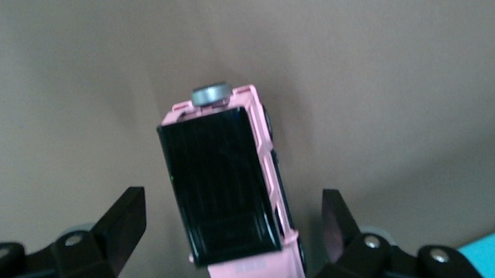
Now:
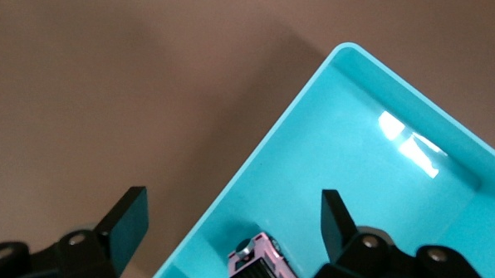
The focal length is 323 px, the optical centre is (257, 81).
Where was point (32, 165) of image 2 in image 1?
[31, 101]
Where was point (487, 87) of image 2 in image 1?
out of view
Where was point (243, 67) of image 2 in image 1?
[486, 100]
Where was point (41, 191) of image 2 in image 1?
[30, 151]
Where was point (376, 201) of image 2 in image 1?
out of view
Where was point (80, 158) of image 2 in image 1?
[118, 127]
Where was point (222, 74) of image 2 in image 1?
[442, 95]
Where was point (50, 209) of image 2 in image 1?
[32, 188]
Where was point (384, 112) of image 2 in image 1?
out of view
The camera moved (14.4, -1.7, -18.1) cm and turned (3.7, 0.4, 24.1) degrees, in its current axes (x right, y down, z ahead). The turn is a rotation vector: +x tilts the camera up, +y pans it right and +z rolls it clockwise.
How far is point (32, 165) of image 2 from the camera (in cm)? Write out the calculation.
In image 1: (31, 101)
Lens distortion: small
Corrected for the turn = (31, 101) rotated by (-3.7, -0.4, -24.1) degrees = (57, 215)
Shift in y = 215 − 165 = 50 px
Pixels from centre = 215 − 81 = 134 px
Depth = (focal length × move down − pixels from centre × move ahead) ÷ shift = (323 × (-1.7) − 134 × (-18.1)) ÷ 50 = (-549.1 − (-2425.4)) ÷ 50 = 1876.3 ÷ 50 = 37.5 cm
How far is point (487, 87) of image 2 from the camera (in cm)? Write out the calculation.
In image 1: out of view, so can't triangulate
Estimated depth ≈ 35.5 cm
